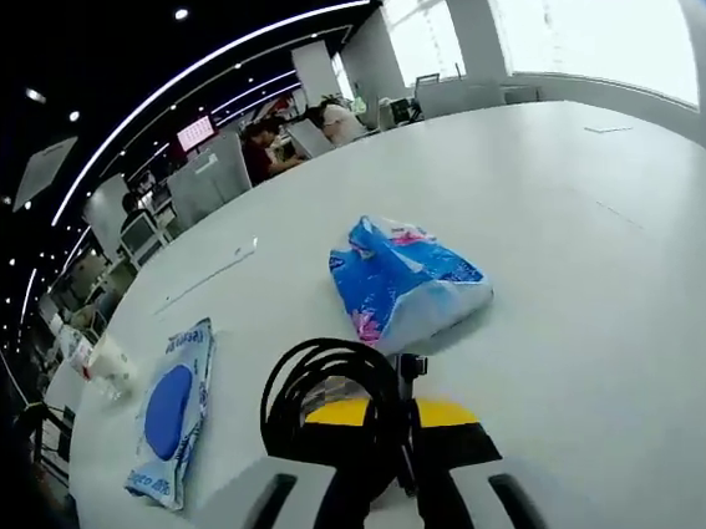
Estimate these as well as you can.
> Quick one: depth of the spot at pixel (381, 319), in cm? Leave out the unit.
17.4
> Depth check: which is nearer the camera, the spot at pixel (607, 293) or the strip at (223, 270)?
spot at pixel (607, 293)
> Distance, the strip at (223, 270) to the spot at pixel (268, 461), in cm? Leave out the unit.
42.4
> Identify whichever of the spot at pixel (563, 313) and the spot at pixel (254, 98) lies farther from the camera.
spot at pixel (254, 98)
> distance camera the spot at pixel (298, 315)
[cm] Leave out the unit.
26.0
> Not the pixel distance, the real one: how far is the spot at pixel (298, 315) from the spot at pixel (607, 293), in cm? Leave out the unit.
29.0
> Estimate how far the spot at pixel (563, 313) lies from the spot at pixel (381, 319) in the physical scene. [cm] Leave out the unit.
14.0
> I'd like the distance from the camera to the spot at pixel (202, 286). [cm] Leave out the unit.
41.8
